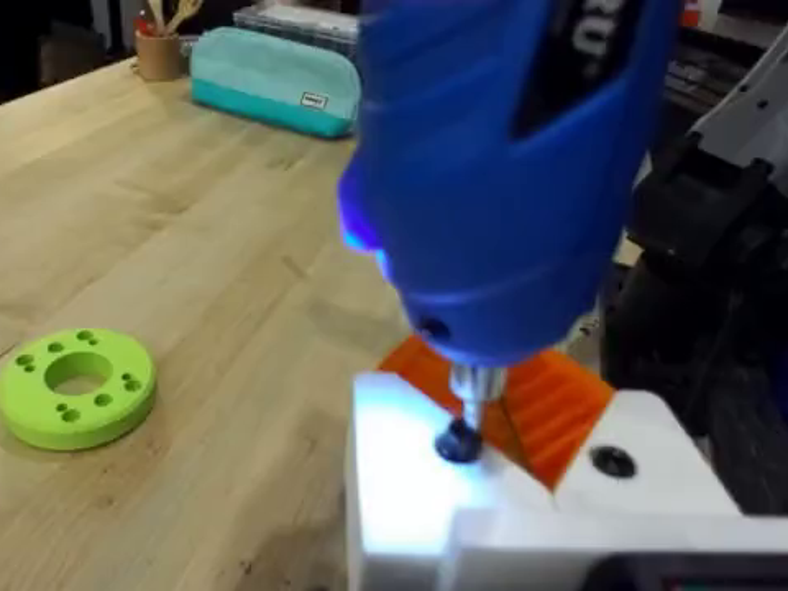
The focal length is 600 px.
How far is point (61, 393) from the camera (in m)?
0.345
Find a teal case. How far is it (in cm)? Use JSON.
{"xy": [284, 82], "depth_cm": 67.9}
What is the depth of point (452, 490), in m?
0.086
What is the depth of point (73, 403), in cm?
32.4
